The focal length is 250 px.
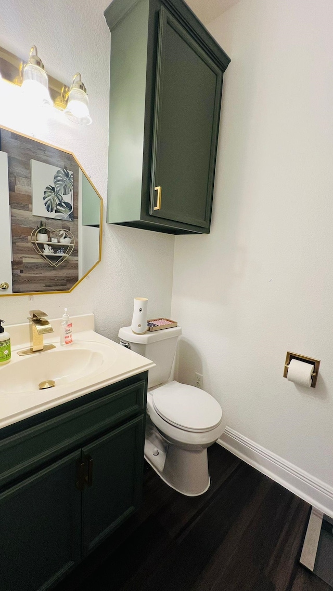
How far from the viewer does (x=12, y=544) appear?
732 millimetres

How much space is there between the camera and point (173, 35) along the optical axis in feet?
3.81

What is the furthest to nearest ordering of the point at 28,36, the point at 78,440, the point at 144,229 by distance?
the point at 144,229, the point at 28,36, the point at 78,440

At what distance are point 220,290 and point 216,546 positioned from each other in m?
1.28

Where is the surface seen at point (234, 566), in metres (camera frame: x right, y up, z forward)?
(0.28, -1.13, 1.03)

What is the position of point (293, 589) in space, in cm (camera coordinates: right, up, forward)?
(50, -115, 97)

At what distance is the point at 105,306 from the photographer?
1516 mm

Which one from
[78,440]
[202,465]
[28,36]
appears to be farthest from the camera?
[202,465]

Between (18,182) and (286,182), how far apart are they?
1.30m

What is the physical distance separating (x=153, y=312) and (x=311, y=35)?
5.61ft

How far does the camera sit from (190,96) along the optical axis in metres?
1.30

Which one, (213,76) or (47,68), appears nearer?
(47,68)

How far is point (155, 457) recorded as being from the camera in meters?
1.53

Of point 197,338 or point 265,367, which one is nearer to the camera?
point 265,367

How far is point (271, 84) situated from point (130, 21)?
76 centimetres

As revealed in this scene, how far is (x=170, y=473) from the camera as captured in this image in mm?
1384

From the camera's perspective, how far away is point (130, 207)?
49.7 inches

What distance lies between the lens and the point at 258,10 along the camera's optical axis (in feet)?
4.39

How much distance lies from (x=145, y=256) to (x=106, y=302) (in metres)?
0.42

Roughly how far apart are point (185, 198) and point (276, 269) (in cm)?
64

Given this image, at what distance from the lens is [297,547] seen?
1.11 m

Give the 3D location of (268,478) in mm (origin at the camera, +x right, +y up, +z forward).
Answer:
(607, -1086, 1475)

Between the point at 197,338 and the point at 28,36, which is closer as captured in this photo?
the point at 28,36
